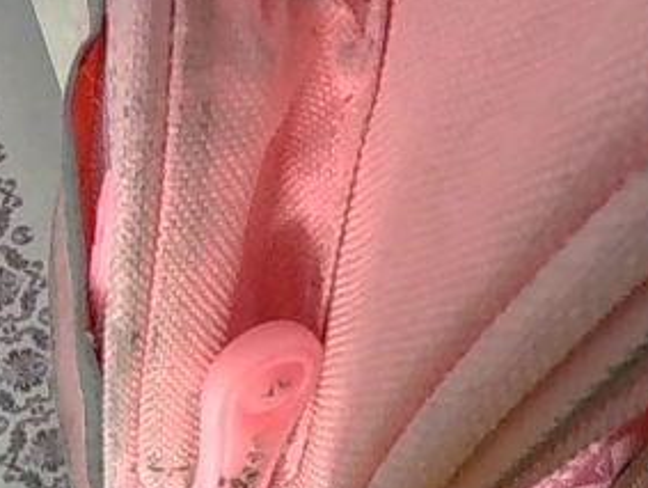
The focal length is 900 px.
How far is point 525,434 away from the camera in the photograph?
0.075 metres

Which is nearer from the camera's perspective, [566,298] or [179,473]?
[566,298]

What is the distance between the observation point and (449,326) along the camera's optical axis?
0.246ft

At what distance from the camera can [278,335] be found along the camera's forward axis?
98 mm

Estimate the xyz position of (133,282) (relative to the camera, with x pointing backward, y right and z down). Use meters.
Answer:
(-0.097, -0.020, 0.004)

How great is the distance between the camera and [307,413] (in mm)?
100

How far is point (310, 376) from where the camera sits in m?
0.098

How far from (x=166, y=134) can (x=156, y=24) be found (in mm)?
11

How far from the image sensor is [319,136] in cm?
10.0

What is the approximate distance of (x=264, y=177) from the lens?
9.8cm

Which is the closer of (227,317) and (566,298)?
(566,298)

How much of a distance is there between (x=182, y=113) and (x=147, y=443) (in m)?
0.039

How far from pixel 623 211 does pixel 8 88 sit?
625 mm

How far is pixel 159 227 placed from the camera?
95 millimetres

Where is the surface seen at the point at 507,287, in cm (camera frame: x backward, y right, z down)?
(-7.2, 1.5, 0.4)

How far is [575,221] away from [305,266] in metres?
0.039

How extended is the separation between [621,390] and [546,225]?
0.018 metres

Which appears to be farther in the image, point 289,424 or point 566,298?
point 289,424

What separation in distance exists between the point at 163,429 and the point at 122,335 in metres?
0.013

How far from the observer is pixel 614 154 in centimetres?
6.7

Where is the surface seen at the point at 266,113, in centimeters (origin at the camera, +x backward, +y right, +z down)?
(-9.6, -0.6, -1.4)
